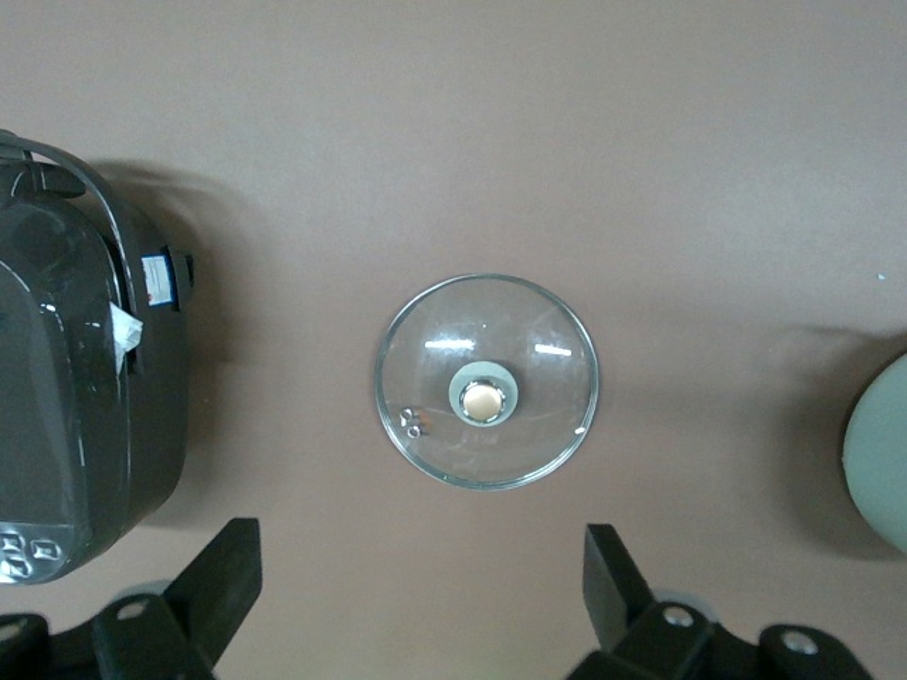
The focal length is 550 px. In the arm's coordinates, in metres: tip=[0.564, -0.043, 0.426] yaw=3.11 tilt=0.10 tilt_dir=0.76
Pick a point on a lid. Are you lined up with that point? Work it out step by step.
Lid: pixel (486, 369)
Going straight down, the gripper lands at: (476, 340)
Gap right in the picture: about 0.011 m
Gap up in the picture: about -0.026 m
Picture right, in the arm's axes = (cos(yaw), sin(yaw)) = (cos(3.11), sin(3.11)) = (-1.000, 0.032)
Picture up, in the arm's axes = (-sin(yaw), cos(yaw)) = (-0.032, -1.000)
Move = gap right * picture right + gap up * picture up = 0.011 * (-1.000, 0.032) + (-0.026) * (-0.032, -1.000) = (-0.010, 0.026) m
Goal = tip + move = (0.564, -0.043) + (-0.010, 0.026) = (0.554, -0.017) m
Length of the move = sqrt((-0.010)^2 + 0.026^2) = 0.028 m
Lined up (within 0.02 m)? 0.028 >= 0.02, so no
